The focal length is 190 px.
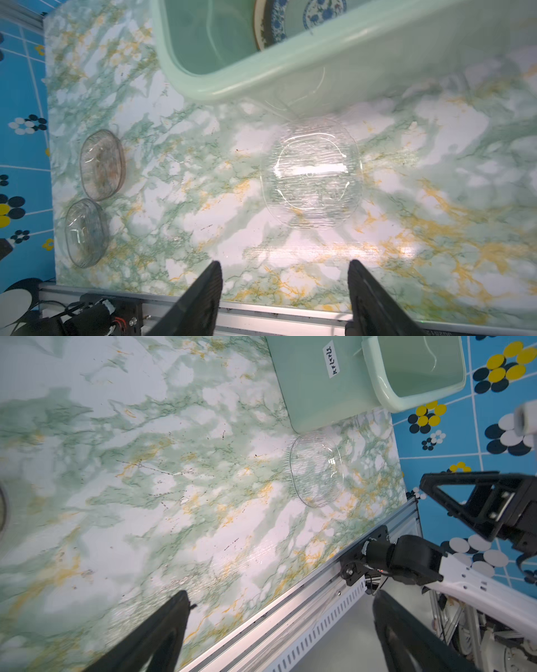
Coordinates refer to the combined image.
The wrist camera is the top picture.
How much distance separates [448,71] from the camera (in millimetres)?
223

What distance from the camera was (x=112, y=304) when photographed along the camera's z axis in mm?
407

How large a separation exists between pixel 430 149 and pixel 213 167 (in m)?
0.326

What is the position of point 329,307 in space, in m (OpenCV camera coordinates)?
(0.064, 0.192, 0.268)

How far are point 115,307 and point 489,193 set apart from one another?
677mm

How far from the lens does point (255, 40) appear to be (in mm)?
239

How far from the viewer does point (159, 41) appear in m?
0.121

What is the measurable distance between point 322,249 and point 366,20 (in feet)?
0.853

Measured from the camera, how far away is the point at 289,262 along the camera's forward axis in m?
0.287

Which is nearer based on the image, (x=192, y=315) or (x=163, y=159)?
(x=192, y=315)

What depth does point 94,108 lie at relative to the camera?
0.456 m

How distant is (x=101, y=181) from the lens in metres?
0.440

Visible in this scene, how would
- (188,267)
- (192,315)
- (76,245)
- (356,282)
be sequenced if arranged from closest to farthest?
1. (192,315)
2. (356,282)
3. (188,267)
4. (76,245)

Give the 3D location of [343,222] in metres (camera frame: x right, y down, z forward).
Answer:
(0.084, 0.078, 0.263)

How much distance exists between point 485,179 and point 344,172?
154mm

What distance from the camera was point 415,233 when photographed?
235mm

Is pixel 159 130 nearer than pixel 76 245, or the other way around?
pixel 159 130
